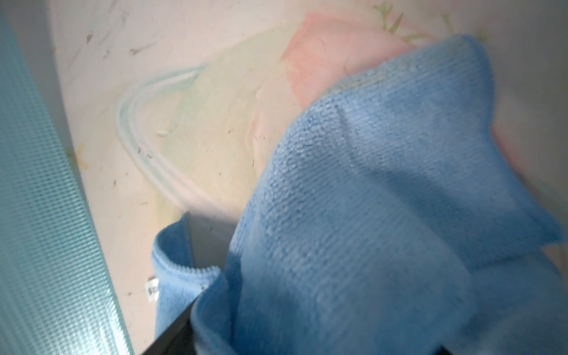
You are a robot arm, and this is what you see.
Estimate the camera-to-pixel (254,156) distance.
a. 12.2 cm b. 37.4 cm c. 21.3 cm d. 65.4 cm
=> a
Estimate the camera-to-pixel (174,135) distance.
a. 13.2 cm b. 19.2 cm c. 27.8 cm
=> a
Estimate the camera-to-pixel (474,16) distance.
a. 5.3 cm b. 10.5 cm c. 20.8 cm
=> b
